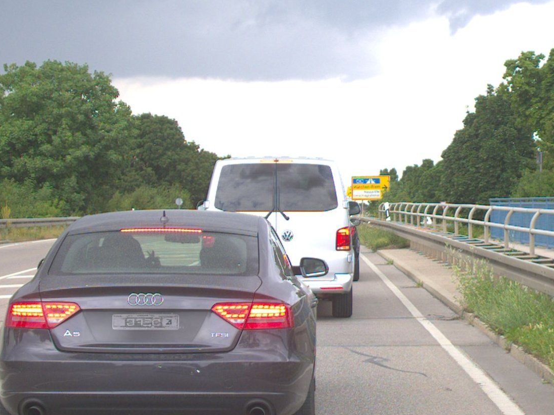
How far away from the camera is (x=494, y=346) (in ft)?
56.3

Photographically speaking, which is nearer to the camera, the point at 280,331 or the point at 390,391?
the point at 280,331

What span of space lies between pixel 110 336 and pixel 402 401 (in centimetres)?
384

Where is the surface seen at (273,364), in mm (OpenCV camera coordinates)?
(-16, 828, 9151)

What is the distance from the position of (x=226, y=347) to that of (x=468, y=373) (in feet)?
18.6

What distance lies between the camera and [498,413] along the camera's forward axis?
11.9 meters

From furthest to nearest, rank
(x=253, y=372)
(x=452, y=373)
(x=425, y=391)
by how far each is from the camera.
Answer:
(x=452, y=373) → (x=425, y=391) → (x=253, y=372)

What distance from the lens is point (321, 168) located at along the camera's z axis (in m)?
20.4

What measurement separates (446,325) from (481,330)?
2.71 ft

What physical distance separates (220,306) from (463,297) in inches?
588

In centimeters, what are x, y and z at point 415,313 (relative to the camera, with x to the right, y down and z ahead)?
(176, 134, 2198)

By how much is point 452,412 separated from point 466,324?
8098 millimetres

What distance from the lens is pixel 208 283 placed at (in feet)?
30.2

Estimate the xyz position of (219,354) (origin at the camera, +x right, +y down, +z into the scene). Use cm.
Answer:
(-30, 76, 906)

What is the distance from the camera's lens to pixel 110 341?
9175mm

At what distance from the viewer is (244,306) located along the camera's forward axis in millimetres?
9115

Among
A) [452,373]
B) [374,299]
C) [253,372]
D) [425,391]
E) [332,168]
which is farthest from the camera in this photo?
[374,299]

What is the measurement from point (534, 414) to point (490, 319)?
783cm

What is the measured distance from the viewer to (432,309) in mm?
22449

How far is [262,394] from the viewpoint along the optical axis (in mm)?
9118

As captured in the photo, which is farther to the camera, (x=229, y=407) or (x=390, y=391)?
(x=390, y=391)

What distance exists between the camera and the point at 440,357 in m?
15.9

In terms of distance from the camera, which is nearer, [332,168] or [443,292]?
[332,168]
